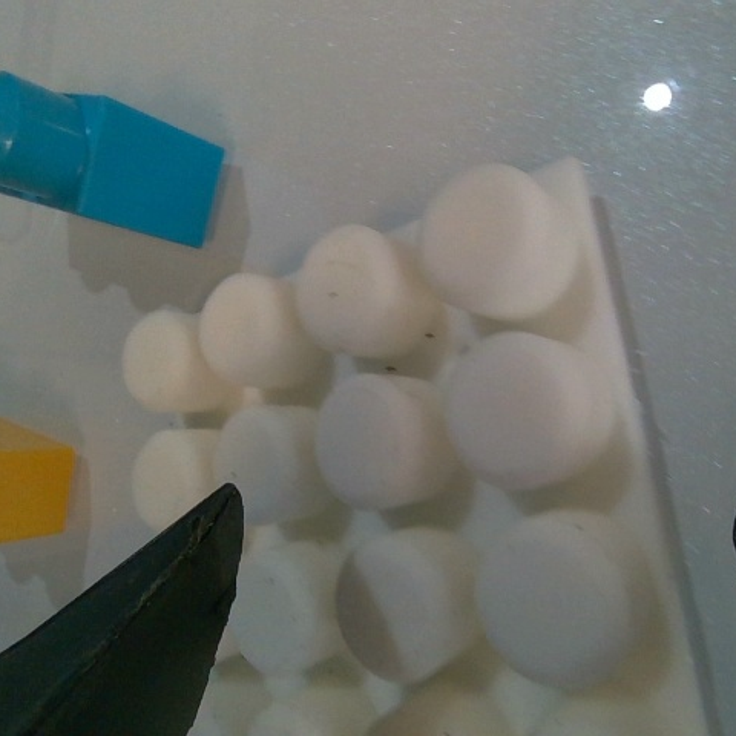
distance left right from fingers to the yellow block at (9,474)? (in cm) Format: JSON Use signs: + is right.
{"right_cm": -15.5}
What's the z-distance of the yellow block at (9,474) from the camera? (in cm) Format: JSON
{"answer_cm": 20.8}
